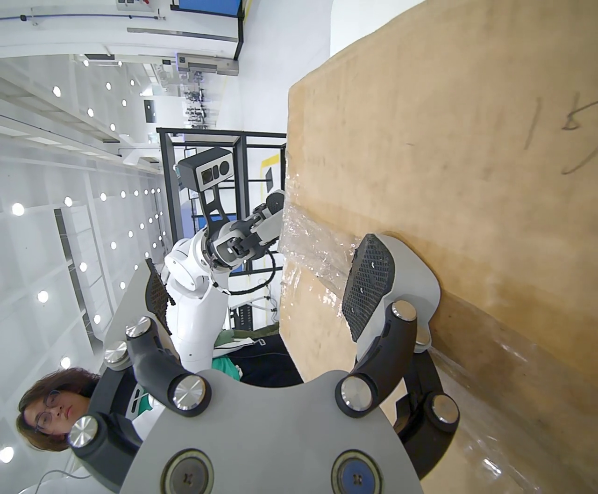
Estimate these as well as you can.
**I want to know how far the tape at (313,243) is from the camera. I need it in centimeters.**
15.5 cm.

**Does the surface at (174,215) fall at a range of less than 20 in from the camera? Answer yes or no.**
No.

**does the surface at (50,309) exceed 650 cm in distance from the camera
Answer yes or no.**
No.

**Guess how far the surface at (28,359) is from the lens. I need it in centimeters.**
269.9 cm.

